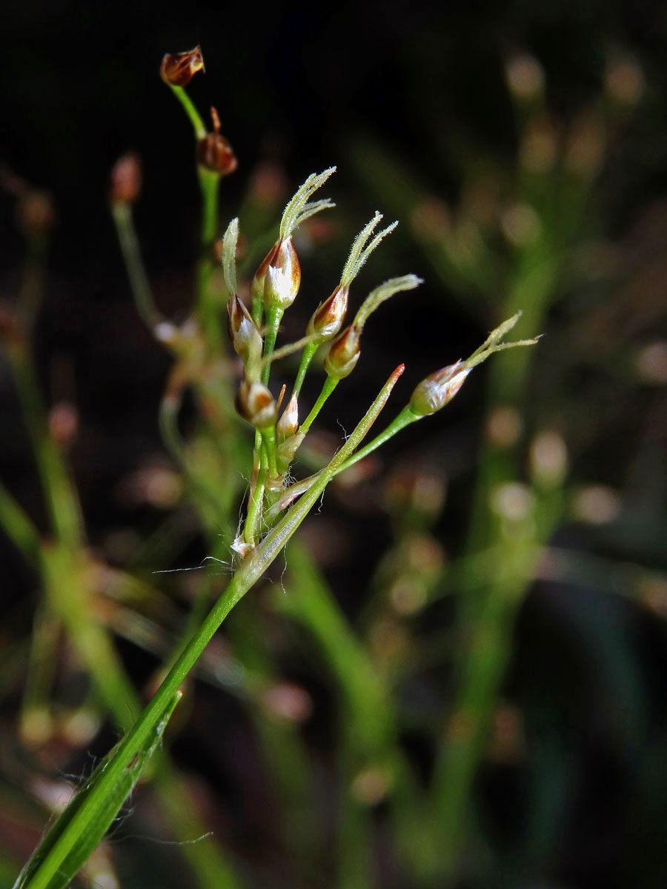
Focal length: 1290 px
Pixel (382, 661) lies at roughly 10.4 centimetres from the camera.
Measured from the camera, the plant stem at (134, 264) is 8.0 centimetres away.
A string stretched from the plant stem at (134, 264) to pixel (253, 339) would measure 2.6 centimetres.
